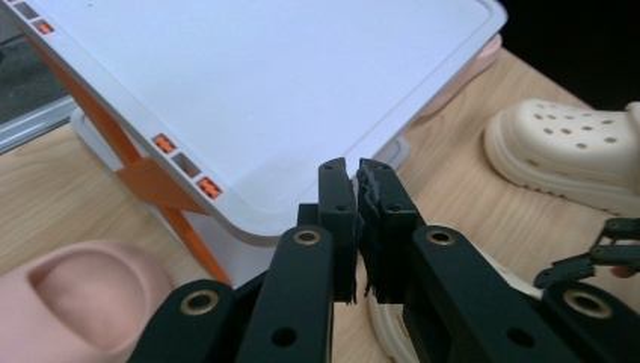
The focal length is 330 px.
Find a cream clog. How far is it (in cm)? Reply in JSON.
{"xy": [563, 148], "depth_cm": 34.0}
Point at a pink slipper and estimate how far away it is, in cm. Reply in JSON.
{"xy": [83, 297], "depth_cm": 24.2}
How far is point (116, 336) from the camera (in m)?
0.236
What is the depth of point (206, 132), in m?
0.134
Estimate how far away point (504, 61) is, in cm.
50.5
